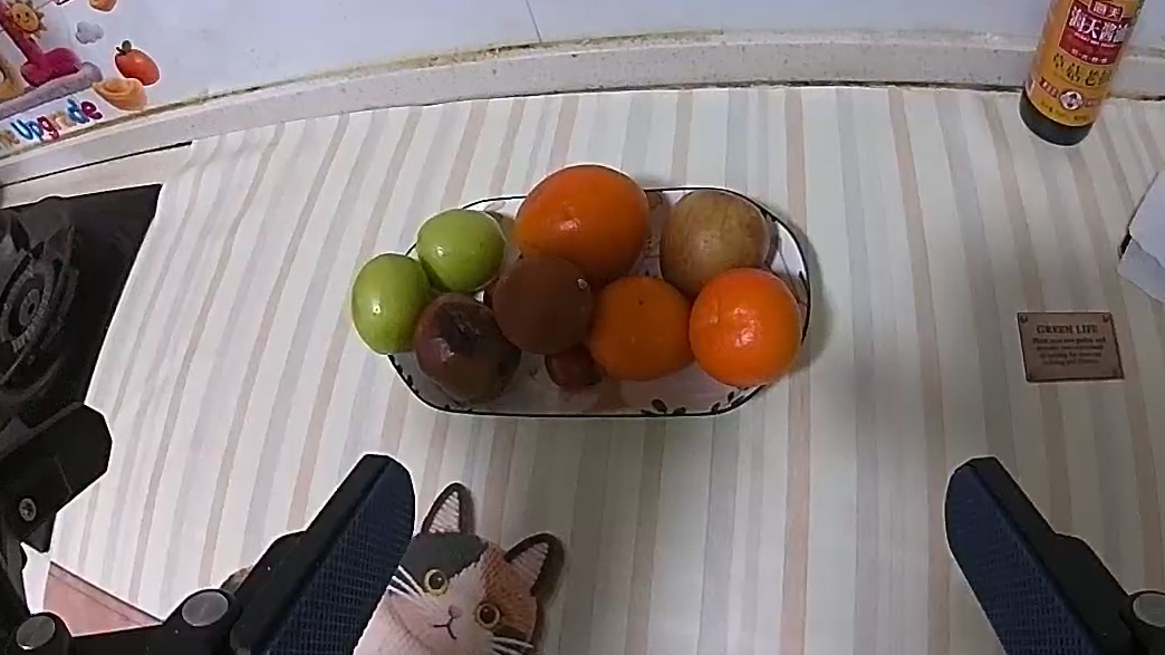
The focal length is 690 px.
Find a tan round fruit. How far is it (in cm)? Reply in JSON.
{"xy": [714, 239], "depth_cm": 39.3}
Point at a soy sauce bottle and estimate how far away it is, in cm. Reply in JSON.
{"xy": [1089, 15], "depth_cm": 37.7}
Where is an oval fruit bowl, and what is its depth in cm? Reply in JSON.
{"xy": [682, 405], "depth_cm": 39.1}
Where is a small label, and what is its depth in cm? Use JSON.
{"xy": [1068, 345], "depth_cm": 40.2}
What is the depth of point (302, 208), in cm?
53.7
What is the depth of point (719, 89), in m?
0.543
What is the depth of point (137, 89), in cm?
55.9
